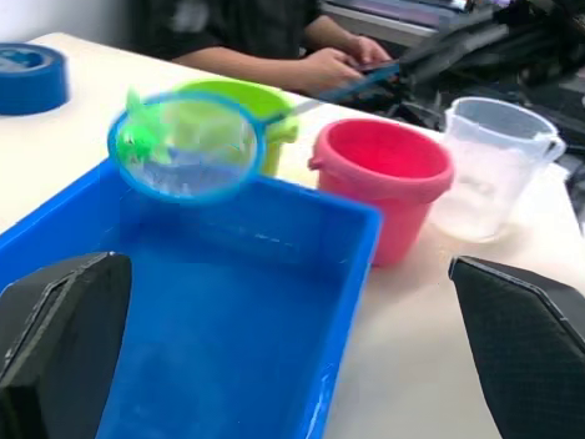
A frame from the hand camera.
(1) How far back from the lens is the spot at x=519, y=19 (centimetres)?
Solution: 24 cm
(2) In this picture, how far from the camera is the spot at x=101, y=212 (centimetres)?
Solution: 33 cm
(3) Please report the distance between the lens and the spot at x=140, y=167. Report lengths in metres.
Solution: 0.24 m
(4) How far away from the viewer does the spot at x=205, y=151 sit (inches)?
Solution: 10 in
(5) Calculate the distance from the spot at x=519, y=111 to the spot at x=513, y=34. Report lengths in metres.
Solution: 0.25 m
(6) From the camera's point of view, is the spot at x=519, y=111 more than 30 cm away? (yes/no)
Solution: Yes
